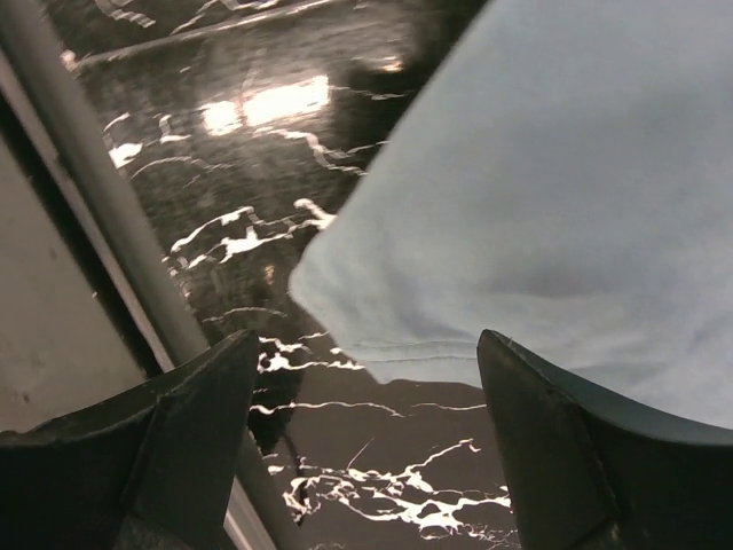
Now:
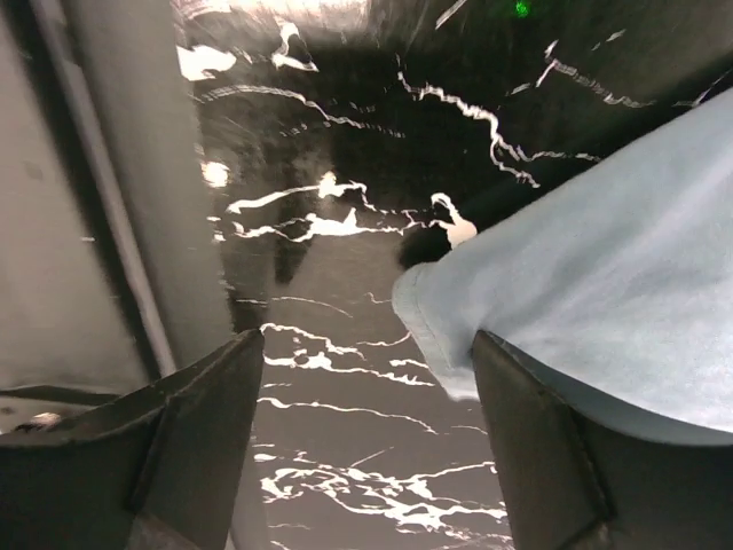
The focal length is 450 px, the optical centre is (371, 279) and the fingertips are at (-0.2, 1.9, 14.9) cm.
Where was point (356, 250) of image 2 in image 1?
[264, 258]
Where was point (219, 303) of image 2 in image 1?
[192, 325]
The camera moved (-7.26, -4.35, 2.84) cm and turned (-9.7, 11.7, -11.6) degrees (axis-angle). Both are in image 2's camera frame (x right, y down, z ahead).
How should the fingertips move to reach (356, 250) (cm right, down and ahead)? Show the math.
In image 1: (264, 258)
Lens distortion: small
Corrected for the turn = (264, 258) rotated by (9.7, -11.7, 11.6) degrees = (172, 143)
Shift in x = 172 − 356 = -184 px
Pixels from centre = 172 − 371 = -199 px
Depth = (focal length × move right − pixels from centre × move ahead) / shift = (450 × (-7.26) − (-199) × 2.84) / (-184) = (-3267 − (-565.16)) / (-184) = -2701.84 / (-184) = 14.7 cm
Right of the camera = (x − centre x) × depth / focal length = (356 − 371) × 14.7 / 450 = -0.5 cm
Down from the camera = (y − centre y) × depth / focal length = (250 − 279) × 14.7 / 450 = -0.9 cm
Offset = (right, down, depth) − fingertips = (-0.5, -0.9, 14.7) − (-0.2, 1.9, 14.9) = (-0.3, -2.8, -0.2) cm
Between the fingers? no
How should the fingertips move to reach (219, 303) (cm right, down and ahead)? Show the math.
In image 1: (192, 325)
Lens distortion: small
Corrected for the turn = (192, 325) rotated by (9.7, -11.7, 11.6) degrees = (75, 198)
Shift in x = 75 − 219 = -144 px
Pixels from centre = 75 − 371 = -296 px
Depth = (focal length × move right − pixels from centre × move ahead) / shift = (450 × (-7.26) − (-296) × 2.84) / (-144) = (-3267 − (-840.64)) / (-144) = -2426.36 / (-144) = 16.8 cm
Right of the camera = (x − centre x) × depth / focal length = (219 − 371) × 16.8 / 450 = -5.7 cm
Down from the camera = (y − centre y) × depth / focal length = (303 − 279) × 16.8 / 450 = 0.9 cm
Offset = (right, down, depth) − fingertips = (-5.7, 0.9, 16.8) − (-0.2, 1.9, 14.9) = (-5.5, -1.0, 1.9) cm
Between the fingers? no
